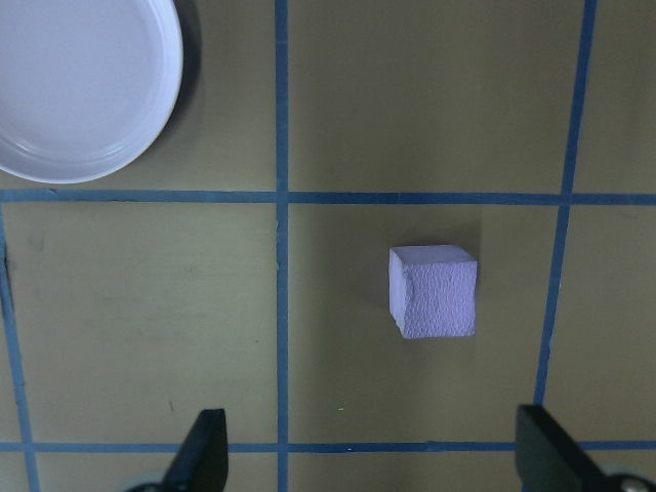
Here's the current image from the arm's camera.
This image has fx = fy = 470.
Say whether the spot at pixel column 578, row 327 is located less than 71 centimetres from the camera that shot this.
1) No
2) Yes
2
Say whether the spot at pixel column 544, row 141 is located less than 80 centimetres from the camera that shot this.
1) No
2) Yes
2
Say whether the spot at pixel column 205, row 99 is located less than 18 centimetres from the camera that shot this.
1) No
2) Yes
1
Say whether the spot at pixel column 255, row 36 is located less than 90 centimetres from the camera that shot this.
1) No
2) Yes
2
Say whether the spot at pixel column 541, row 413 is located less than 20 centimetres from the camera that shot this.
1) No
2) Yes
2
Say whether the spot at pixel column 71, row 396 is located less than 63 centimetres from the camera that shot this.
1) Yes
2) No
1
Find the real distance, not the image one, between the spot at pixel column 255, row 36 and the spot at pixel column 205, row 99.
1) 4 centimetres
2) 6 centimetres
3) 2 centimetres
4) 10 centimetres
2
